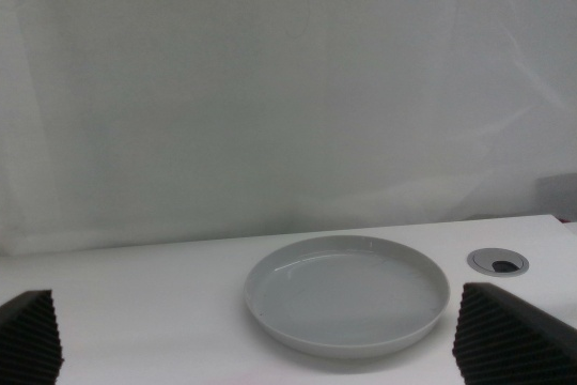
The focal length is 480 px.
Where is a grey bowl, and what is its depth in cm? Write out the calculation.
Pixel: (345, 294)
Endpoints: (245, 297), (449, 297)
Size in the image = 449 - 245 = 204 px
Physical size: about 18.3 cm
Depth = focal length * physical size / size in the image = 480 * 18.3 / 204 = 43.1 cm
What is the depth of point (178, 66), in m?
0.55
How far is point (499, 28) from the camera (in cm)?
54.3
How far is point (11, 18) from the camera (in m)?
0.53
